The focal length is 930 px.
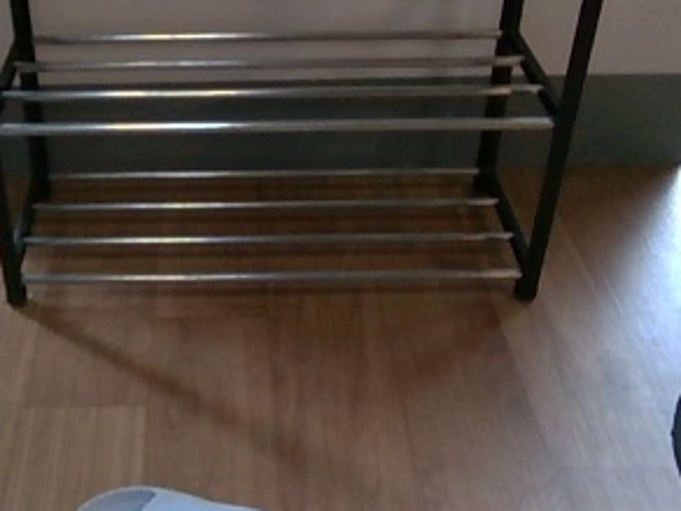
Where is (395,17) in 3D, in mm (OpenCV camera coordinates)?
(57, -255, 995)

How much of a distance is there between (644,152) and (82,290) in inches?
26.93

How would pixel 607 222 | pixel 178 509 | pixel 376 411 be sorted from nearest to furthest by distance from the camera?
1. pixel 178 509
2. pixel 376 411
3. pixel 607 222

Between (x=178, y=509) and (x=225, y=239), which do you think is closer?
(x=178, y=509)

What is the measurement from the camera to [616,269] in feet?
3.221

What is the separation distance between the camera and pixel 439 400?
2.668 ft

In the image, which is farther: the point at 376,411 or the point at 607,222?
the point at 607,222

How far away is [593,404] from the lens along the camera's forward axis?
82.6 centimetres

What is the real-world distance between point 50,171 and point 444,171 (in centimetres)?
46.4

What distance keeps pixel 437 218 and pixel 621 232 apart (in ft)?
0.634

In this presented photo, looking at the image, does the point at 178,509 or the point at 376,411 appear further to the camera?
the point at 376,411

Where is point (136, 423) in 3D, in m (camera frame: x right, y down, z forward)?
(-0.168, 0.138, 0.758)

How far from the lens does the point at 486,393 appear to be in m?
0.826

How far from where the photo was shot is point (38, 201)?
3.253 ft

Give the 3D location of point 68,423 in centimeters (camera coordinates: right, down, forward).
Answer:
(-22.3, 13.8, 75.1)

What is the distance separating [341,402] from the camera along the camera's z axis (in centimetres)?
80.0

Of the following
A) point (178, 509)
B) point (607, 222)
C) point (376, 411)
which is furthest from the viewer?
point (607, 222)

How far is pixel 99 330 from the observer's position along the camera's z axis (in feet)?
2.756

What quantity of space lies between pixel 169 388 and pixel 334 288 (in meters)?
0.204

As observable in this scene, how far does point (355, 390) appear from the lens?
0.813 meters

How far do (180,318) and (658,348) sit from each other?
435 millimetres

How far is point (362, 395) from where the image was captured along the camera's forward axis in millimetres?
809

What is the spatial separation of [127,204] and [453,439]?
43.4 cm
